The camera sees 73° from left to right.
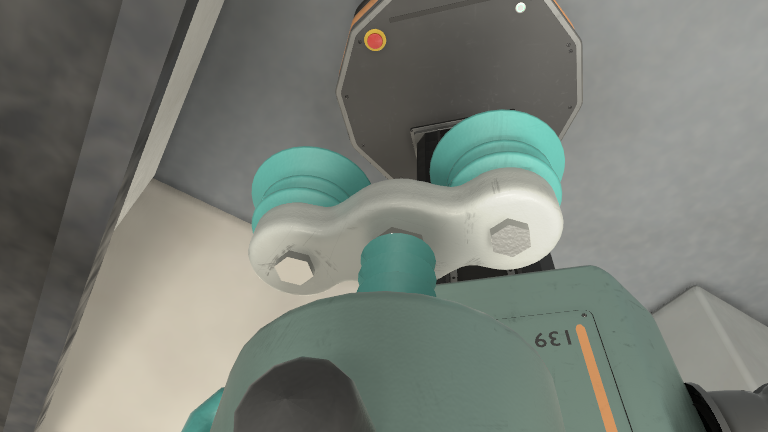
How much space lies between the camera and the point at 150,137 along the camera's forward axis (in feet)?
4.064

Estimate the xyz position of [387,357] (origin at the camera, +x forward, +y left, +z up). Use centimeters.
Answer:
(6.0, 0.0, -1.6)

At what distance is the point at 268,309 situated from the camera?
62.26 inches

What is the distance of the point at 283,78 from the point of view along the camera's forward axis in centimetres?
145.2

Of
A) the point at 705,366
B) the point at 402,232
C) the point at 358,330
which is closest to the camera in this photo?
the point at 358,330

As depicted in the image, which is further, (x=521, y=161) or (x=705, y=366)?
(x=705, y=366)

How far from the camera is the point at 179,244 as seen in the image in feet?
5.140

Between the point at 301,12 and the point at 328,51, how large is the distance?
11.9 cm

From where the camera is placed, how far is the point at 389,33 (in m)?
1.105

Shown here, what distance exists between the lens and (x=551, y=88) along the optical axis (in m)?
1.162

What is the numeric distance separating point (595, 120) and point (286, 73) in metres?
0.884

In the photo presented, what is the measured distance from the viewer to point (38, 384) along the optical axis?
697mm

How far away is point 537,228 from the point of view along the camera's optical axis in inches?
4.25

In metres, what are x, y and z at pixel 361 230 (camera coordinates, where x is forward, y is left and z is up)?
(0.111, 0.005, -0.003)

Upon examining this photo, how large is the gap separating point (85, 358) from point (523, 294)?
3.632 feet

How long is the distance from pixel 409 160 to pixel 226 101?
1.947ft

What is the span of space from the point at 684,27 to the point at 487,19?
1.956 ft

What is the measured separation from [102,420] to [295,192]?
1262mm

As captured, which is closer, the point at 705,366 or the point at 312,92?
the point at 312,92

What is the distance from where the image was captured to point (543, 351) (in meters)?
0.460

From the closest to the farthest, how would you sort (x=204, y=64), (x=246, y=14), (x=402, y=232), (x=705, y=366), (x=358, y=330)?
(x=358, y=330)
(x=402, y=232)
(x=246, y=14)
(x=204, y=64)
(x=705, y=366)

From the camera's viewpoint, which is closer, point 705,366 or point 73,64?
point 73,64

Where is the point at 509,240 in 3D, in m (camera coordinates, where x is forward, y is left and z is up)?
(0.108, -0.026, -0.005)
